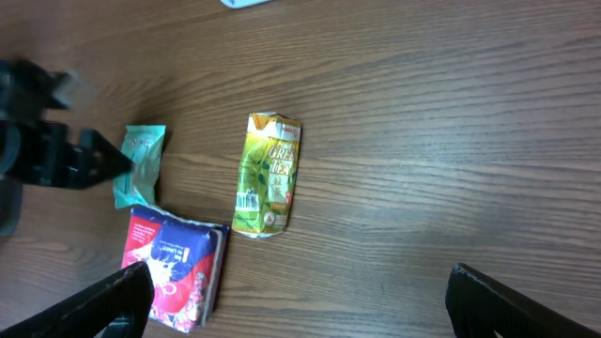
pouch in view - True.
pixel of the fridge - Not found.
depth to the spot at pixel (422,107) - 325 millimetres.
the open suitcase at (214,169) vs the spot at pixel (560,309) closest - Can't see any open suitcase.
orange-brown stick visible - False.
